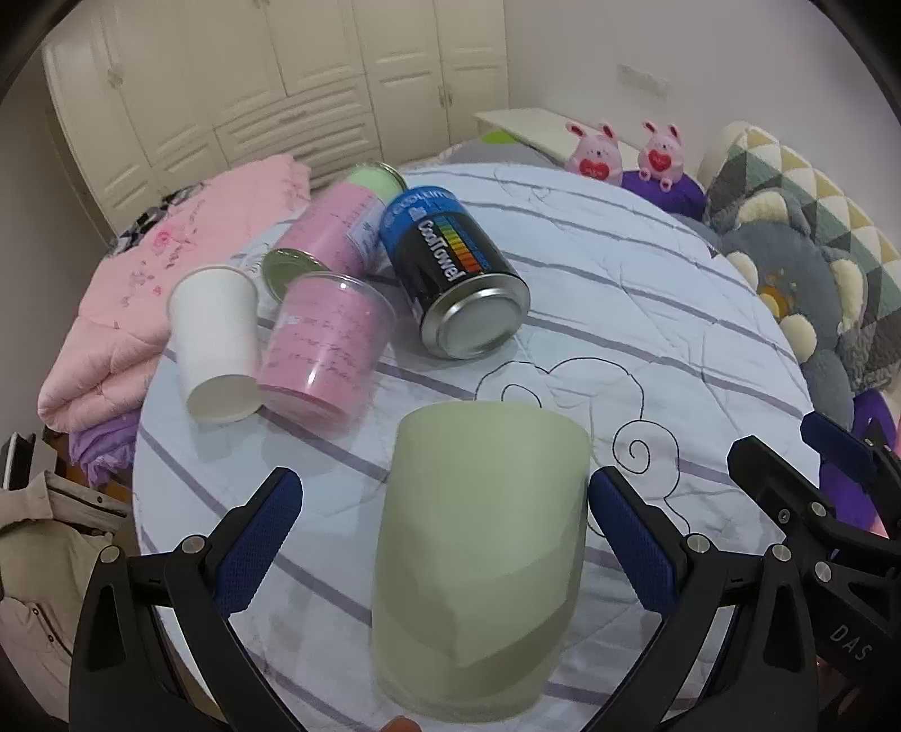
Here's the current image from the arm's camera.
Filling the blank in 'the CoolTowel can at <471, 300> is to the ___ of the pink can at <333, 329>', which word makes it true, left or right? Right
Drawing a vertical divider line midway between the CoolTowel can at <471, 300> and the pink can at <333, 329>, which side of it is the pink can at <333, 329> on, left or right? Left
